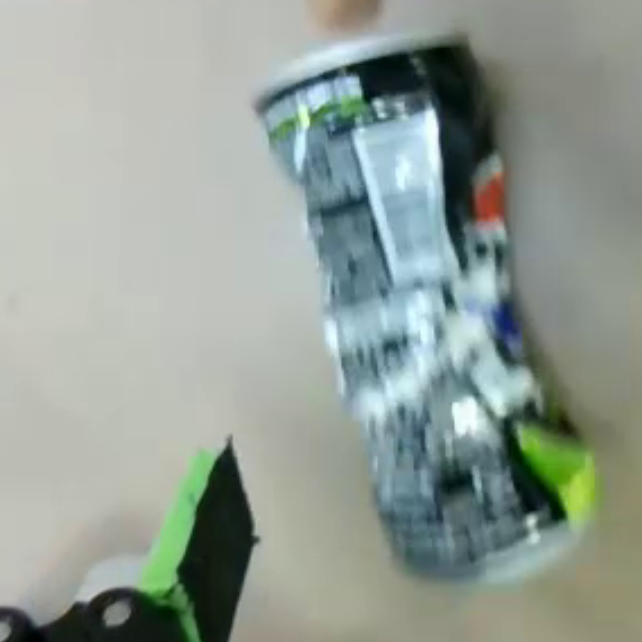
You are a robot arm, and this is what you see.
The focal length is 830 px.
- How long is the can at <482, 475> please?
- 11 centimeters
